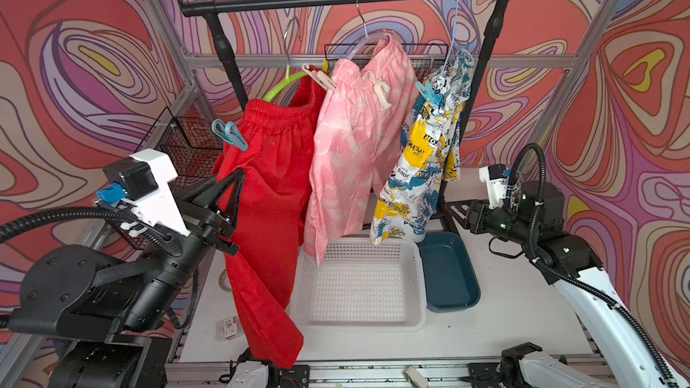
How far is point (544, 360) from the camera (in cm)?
61.2
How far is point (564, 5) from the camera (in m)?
0.810
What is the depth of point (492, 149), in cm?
120.6
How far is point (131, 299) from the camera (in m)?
0.280
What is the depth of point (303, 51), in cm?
91.7
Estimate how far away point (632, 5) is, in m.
0.748
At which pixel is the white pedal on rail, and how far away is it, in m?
(411, 374), 0.740 m
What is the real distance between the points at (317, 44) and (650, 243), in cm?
100.7
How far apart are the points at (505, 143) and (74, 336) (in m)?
1.280
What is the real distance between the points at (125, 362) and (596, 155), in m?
1.086
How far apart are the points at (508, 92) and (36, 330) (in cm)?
117.8
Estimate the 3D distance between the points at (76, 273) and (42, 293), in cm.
2.5
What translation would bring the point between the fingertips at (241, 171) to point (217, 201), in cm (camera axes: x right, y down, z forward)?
-0.8, 4.0, -4.6
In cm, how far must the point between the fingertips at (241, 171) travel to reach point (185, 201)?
7.8
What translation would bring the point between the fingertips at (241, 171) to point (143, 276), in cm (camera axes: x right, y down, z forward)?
-6.4, 11.7, -9.0
